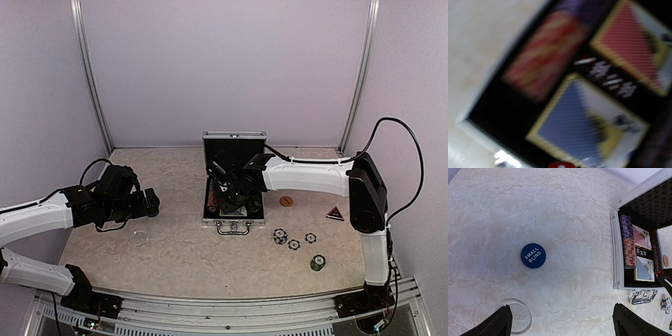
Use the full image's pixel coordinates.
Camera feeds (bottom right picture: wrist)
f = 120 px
Question: Depth of the blue deck at (643, 269) from the viewer, in inches? A rough figure will do. Format: JSON
Answer: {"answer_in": 11}

Question: How broad is the blue SMALL BLIND disc at (533, 255), in inches? A rough figure will do. Format: JSON
Answer: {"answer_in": 2}

Question: which is deeper the blue SMALL BLIND disc at (533, 255) or the red card deck at (640, 236)
Format: JSON
Answer: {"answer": "red card deck"}

